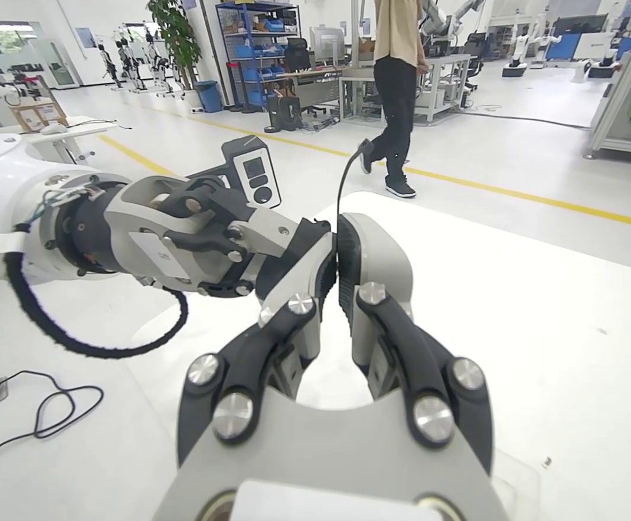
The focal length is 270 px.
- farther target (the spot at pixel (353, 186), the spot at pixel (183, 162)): the spot at pixel (183, 162)
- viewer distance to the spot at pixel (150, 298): 1.43 m
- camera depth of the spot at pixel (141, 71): 5.38 m
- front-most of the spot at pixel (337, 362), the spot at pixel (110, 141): the spot at pixel (337, 362)
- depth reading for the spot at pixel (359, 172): 2.46 m
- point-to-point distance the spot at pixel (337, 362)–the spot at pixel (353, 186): 2.10 m
